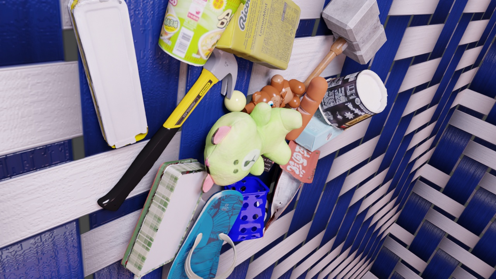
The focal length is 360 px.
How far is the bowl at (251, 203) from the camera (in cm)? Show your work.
Edge pixels: (254, 187), (254, 222)
Real size ≈ 8.8 cm
Apparent size = 222 − 187 = 35 px
Distance = focal length × real size ÷ apparent size = 360 × 8.8 ÷ 35 = 90.5 cm
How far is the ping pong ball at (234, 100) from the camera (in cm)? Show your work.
Edge pixels: (223, 100), (246, 100)
Real size ≈ 4.1 cm
Apparent size = 246 − 223 = 23 px
Distance = focal length × real size ÷ apparent size = 360 × 4.1 ÷ 23 = 64.2 cm
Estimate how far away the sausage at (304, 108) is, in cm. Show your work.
Edge pixels: (322, 77), (291, 140)
Real size ≈ 15.2 cm
Apparent size = √((322 − 291)² + (140 − 77)²) = 70 px
Distance = focal length × real size ÷ apparent size = 360 × 15.2 ÷ 70 = 78.2 cm
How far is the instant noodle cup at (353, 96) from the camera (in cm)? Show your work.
Edge pixels: (320, 112), (383, 82)
Real size ≈ 16.6 cm
Apparent size = √((383 − 320)² + (112 − 82)²) = 70 px
Distance = focal length × real size ÷ apparent size = 360 × 16.6 ÷ 70 = 85.4 cm
